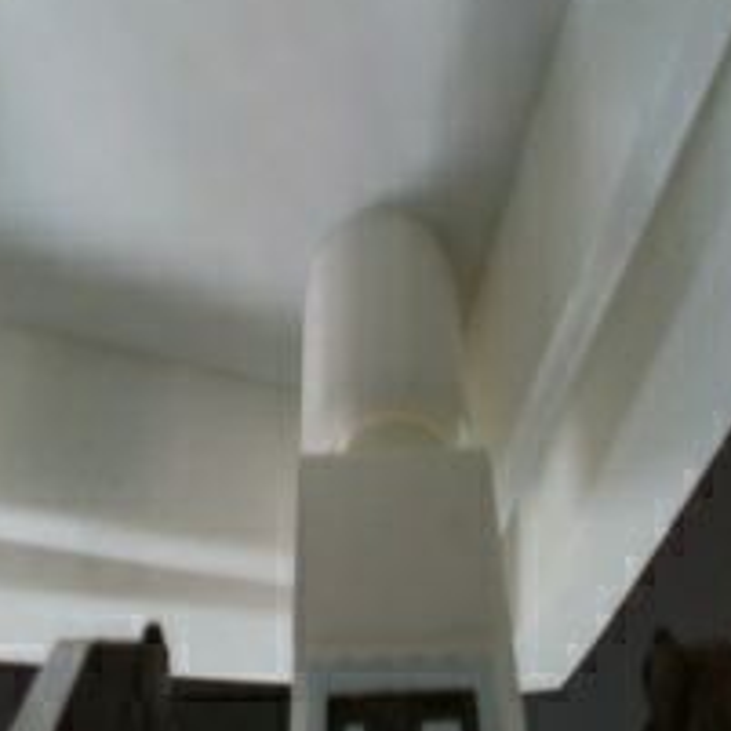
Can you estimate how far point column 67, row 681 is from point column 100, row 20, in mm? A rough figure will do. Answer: 59 mm
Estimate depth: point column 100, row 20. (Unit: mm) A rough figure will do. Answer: 96 mm
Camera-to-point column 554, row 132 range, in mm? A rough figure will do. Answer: 100 mm
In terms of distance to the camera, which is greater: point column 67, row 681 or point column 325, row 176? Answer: point column 325, row 176
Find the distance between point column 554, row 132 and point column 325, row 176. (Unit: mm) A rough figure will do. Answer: 42 mm
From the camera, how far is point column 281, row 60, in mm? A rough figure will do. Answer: 100 mm
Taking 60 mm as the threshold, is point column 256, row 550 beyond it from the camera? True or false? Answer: true
